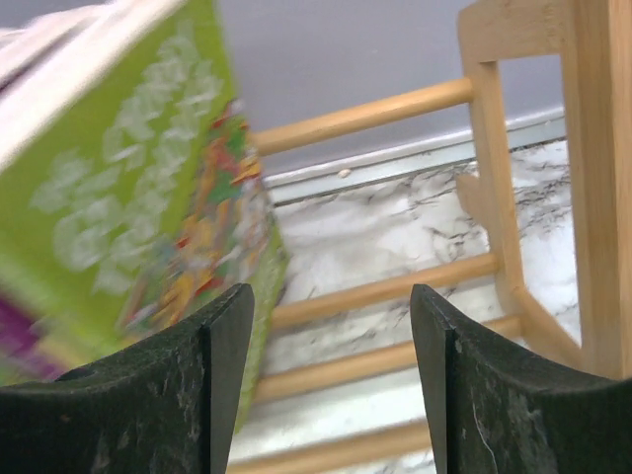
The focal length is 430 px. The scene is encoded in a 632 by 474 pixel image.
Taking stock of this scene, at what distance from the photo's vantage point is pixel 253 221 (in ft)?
0.81

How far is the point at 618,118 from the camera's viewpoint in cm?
12.1

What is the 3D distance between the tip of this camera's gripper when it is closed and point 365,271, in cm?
20.2

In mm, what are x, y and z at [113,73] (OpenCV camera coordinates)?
(-69, -56, 151)

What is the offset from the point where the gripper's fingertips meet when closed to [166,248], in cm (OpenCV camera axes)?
(-6.7, -1.5, 3.6)

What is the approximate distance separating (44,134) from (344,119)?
164mm

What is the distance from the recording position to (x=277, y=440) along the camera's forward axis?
0.31 meters

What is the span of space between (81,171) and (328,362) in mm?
195

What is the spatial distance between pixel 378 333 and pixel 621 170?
8.87 inches

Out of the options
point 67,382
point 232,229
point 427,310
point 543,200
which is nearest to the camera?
point 67,382

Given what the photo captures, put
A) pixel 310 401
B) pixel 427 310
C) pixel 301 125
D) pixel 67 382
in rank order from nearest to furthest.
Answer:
1. pixel 67 382
2. pixel 427 310
3. pixel 301 125
4. pixel 310 401

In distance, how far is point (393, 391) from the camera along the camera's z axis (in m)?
0.30

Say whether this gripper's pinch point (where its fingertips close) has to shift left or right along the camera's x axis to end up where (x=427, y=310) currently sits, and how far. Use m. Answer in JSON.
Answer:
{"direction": "right", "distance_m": 0.026}

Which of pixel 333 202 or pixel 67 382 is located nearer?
pixel 67 382

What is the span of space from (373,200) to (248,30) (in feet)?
0.55

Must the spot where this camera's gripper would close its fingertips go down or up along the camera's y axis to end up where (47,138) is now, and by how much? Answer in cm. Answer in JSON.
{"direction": "up", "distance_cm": 4.9}

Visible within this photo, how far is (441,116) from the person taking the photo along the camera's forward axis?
0.37 metres

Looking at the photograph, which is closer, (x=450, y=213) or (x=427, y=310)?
(x=427, y=310)

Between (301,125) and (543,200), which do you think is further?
(543,200)

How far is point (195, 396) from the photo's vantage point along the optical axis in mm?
94

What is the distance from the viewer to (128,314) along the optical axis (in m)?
0.17

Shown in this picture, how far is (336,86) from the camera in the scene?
1.071 feet

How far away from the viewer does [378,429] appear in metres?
0.30

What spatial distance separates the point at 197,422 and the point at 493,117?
0.722 feet

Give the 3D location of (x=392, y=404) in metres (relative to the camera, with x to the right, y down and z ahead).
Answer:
(0.055, 0.120, 0.302)

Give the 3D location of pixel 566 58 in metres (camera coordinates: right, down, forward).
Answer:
(0.085, -0.061, 0.139)

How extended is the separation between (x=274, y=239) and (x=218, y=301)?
155 mm
